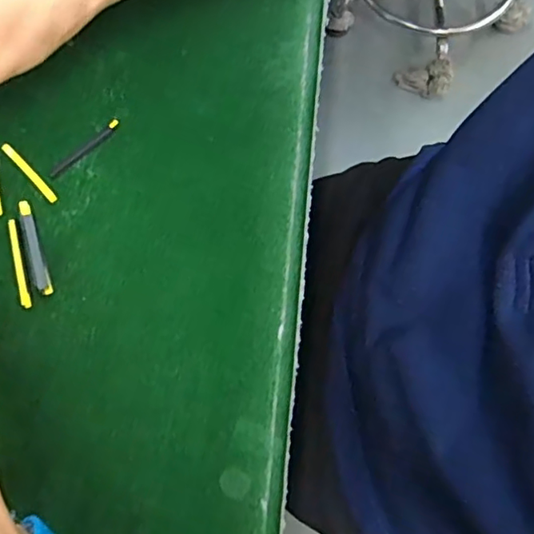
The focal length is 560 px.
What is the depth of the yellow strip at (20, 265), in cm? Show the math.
Edges: (8, 220), (27, 309)
True size ~ 4.1 cm
Size in the image = sqrt((27 - 8)**2 + (309 - 220)**2) = 91 px
Depth = focal length * true size / size in the image = 560 * 4.1 / 91 = 25.2 cm
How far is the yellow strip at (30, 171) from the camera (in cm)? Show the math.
Edges: (3, 144), (56, 201)
True size ~ 3.7 cm
Size in the image = sqrt((56 - 3)**2 + (201 - 144)**2) = 78 px
Depth = focal length * true size / size in the image = 560 * 3.7 / 78 = 26.6 cm
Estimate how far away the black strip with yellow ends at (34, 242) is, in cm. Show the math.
Edges: (19, 201), (45, 295)
True size ~ 4.4 cm
Size in the image = sqrt((45 - 19)**2 + (295 - 201)**2) = 98 px
Depth = focal length * true size / size in the image = 560 * 4.4 / 98 = 25.1 cm
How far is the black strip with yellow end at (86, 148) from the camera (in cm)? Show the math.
Edges: (52, 177), (119, 120)
True size ~ 4.2 cm
Size in the image = sqrt((119 - 52)**2 + (177 - 120)**2) = 88 px
Depth = focal length * true size / size in the image = 560 * 4.2 / 88 = 26.7 cm
